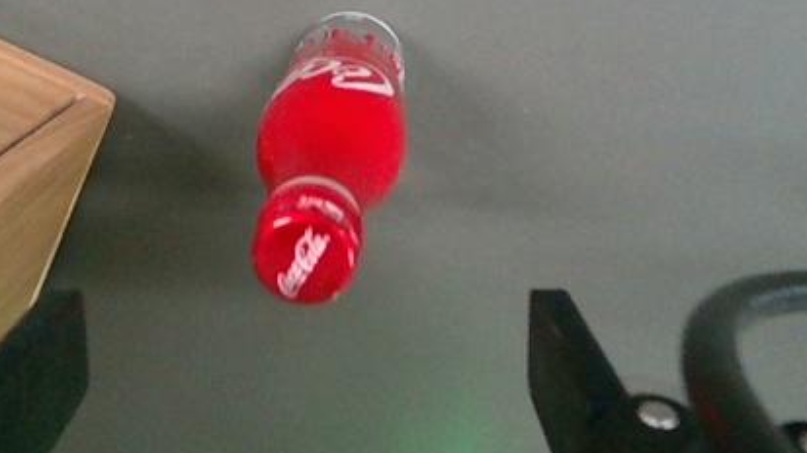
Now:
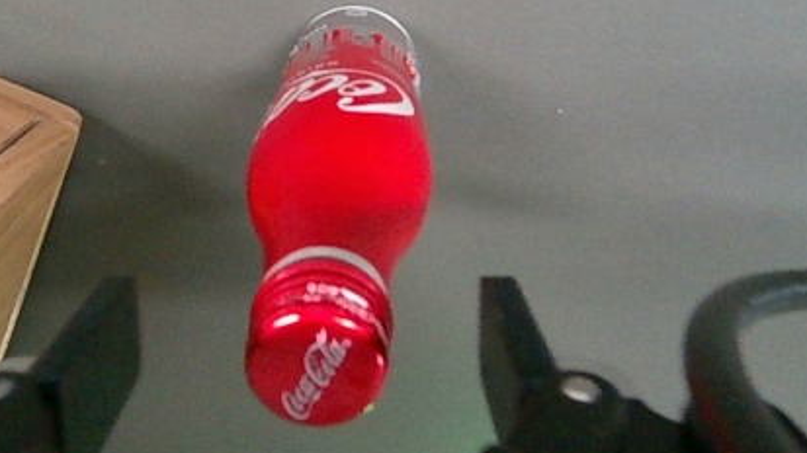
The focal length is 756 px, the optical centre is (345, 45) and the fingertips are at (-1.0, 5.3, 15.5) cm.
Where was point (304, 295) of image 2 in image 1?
[297, 204]
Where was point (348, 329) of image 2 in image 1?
[328, 228]
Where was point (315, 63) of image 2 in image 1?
[316, 53]
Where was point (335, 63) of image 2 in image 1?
[331, 53]
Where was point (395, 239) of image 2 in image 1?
[371, 185]
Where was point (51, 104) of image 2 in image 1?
[89, 85]
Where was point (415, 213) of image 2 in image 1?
[390, 170]
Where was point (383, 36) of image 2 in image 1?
[375, 36]
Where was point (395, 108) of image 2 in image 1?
[378, 88]
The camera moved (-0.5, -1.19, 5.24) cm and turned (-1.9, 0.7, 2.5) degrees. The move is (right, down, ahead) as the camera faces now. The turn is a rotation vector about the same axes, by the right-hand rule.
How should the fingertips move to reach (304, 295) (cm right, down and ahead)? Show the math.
Same point in image 1: (297, 204)
Lens distortion: small
With the camera's turn undone = (297, 204) rotated by (1.9, -0.7, -2.5) degrees = (294, 180)
Parallax in y = 180 - 295 = -115 px
Pixels from centre = 180 - 45 = 135 px
Depth = (focal length × move down - pixels from centre × move ahead) / parallax = (756 × (-1.19) - 135 × 5.24) / (-115) = (-899.64 - 707.4) / (-115) = -1607.04 / (-115) = 14.0 cm
Right of the camera = (x - centre x) × depth / focal length = (304 - 345) × 14.0 / 756 = -0.8 cm
Down from the camera = (y - centre y) × depth / focal length = (295 - 45) × 14.0 / 756 = 4.6 cm
From the fingertips = (right, down, depth) - fingertips = (-0.8, 4.6, 14.0) - (-1.0, 5.3, 15.5) = (0.2, -0.7, -1.5) cm
Between the fingers? yes
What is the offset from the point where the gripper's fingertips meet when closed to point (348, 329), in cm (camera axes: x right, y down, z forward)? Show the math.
Same point in image 1: (328, 228)
Lens distortion: small
With the camera's turn undone = (328, 228) rotated by (1.9, -0.7, -2.5) degrees = (326, 202)
Parallax in y = 202 - 329 = -127 px
Pixels from centre = 202 - 45 = 157 px
Depth = (focal length × move down - pixels from centre × move ahead) / parallax = (756 × (-1.19) - 157 × 5.24) / (-127) = (-899.64 - 822.68) / (-127) = -1722.32 / (-127) = 13.6 cm
Right of the camera = (x - centre x) × depth / focal length = (348 - 345) × 13.6 / 756 = 0.1 cm
Down from the camera = (y - centre y) × depth / focal length = (329 - 45) × 13.6 / 756 = 5.1 cm
From the fingertips = (right, down, depth) - fingertips = (0.1, 5.1, 13.6) - (-1.0, 5.3, 15.5) = (1.1, -0.2, -1.9) cm
Between the fingers? yes
